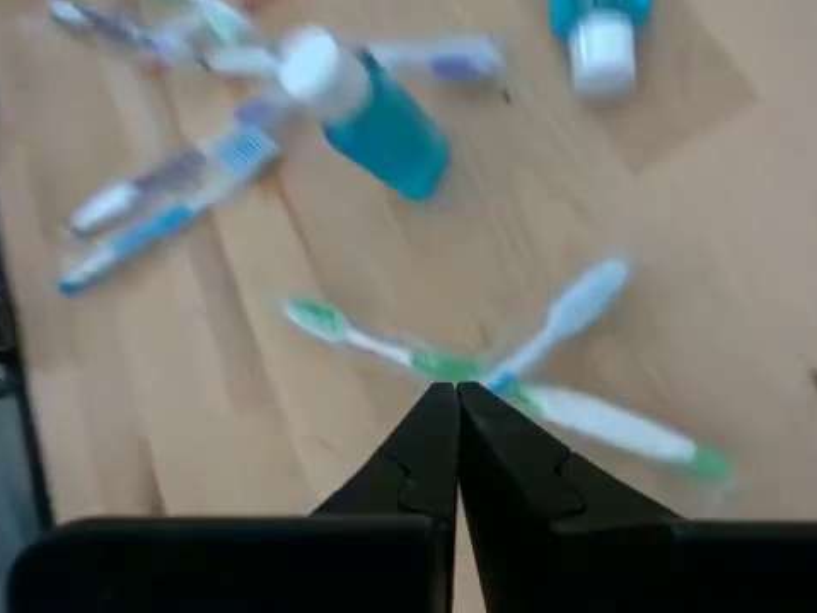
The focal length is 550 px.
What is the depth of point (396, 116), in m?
0.200
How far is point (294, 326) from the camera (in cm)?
26.9
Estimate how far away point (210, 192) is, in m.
0.300
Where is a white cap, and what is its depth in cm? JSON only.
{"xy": [604, 40], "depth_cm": 19.7}
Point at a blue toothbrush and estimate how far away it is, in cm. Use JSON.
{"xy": [248, 149], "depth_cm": 27.9}
